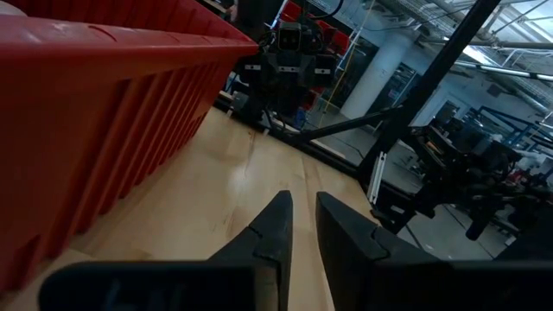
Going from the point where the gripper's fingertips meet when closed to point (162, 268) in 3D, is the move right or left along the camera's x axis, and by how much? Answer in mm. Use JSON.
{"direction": "left", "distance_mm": 24}

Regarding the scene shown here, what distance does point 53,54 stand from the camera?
8.3 cm

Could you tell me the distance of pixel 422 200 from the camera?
881mm

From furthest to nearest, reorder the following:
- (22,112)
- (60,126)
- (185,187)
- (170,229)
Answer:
(185,187), (170,229), (60,126), (22,112)

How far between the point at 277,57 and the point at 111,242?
16.89 inches

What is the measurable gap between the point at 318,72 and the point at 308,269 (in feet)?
1.227

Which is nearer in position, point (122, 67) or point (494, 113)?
point (122, 67)

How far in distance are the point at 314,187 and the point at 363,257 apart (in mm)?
548

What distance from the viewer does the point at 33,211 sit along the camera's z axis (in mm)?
143

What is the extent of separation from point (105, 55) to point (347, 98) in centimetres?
618.0

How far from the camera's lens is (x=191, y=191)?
370 mm

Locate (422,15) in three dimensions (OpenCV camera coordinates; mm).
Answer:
(2856, -2836, 5517)

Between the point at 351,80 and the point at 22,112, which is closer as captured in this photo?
the point at 22,112

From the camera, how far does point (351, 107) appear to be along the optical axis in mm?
5985

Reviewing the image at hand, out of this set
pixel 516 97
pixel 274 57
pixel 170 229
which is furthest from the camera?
pixel 516 97

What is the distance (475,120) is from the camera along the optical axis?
5.509 meters

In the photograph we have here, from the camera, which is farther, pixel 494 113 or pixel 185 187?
pixel 494 113

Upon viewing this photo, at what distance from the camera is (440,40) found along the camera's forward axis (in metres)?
5.628

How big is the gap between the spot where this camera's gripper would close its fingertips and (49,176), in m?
0.127

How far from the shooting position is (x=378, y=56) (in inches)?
226.38

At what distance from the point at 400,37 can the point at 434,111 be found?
65.52 inches

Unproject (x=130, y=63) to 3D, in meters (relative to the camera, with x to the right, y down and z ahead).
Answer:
(-0.069, -0.044, 0.129)

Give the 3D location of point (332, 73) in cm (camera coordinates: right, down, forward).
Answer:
(10.7, -16.9, 55.9)

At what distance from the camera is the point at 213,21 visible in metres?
0.485

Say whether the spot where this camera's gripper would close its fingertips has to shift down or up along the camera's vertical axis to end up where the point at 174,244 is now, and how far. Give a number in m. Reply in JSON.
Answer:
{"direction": "down", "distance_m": 0.069}

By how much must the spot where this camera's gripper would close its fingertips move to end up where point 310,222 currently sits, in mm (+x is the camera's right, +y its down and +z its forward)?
(42, 86, 348)

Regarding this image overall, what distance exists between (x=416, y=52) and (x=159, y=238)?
21.418 ft
